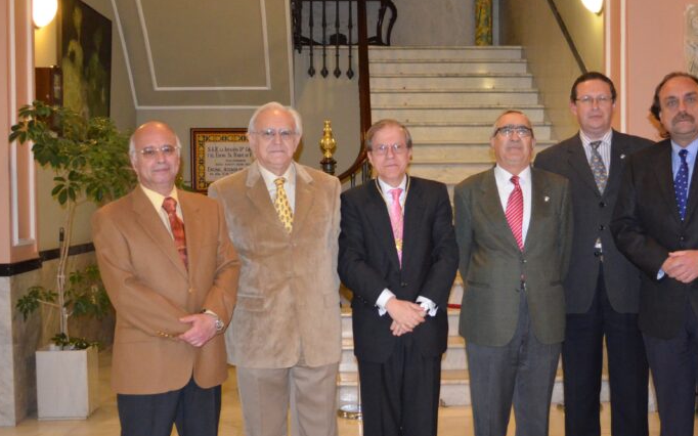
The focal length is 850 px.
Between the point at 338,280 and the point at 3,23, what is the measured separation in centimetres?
282

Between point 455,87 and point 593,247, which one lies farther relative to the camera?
point 455,87

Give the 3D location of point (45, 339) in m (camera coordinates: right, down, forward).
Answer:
(-1.86, 0.75, 5.31)

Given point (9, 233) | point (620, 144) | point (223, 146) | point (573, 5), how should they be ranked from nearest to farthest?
point (620, 144)
point (9, 233)
point (573, 5)
point (223, 146)

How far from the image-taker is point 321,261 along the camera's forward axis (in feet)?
10.1

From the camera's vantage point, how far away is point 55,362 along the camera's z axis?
4.91 m

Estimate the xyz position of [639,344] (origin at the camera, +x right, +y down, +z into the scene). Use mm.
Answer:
(1165, 507, 3342)

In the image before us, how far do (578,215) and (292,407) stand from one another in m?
1.35

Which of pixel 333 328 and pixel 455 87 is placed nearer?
pixel 333 328

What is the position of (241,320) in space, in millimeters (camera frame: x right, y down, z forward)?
(-384, 368, 3049)

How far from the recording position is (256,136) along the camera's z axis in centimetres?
308

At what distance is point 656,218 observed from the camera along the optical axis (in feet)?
10.2

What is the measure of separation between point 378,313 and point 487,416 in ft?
1.98

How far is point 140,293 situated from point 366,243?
828 millimetres

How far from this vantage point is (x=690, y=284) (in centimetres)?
304

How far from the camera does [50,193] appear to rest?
5.67 metres

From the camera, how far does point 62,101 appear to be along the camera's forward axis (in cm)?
578

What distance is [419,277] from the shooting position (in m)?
3.11

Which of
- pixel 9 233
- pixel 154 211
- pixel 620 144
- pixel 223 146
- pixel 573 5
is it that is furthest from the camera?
pixel 223 146

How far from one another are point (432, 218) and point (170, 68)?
5.28m

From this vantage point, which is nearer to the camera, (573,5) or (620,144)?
(620,144)

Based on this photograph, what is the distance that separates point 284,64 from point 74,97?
236cm

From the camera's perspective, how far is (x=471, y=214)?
3214 millimetres
